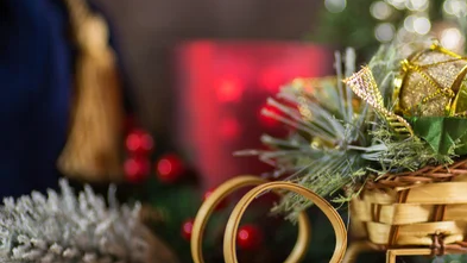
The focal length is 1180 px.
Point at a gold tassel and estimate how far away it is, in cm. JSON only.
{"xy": [94, 110], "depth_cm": 67.8}
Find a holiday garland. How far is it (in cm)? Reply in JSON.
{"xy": [445, 101], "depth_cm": 50.8}
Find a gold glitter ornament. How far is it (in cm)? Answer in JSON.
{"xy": [437, 82], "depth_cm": 50.8}
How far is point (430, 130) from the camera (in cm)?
49.6
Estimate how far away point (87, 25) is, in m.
0.69
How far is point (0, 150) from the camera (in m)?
0.64
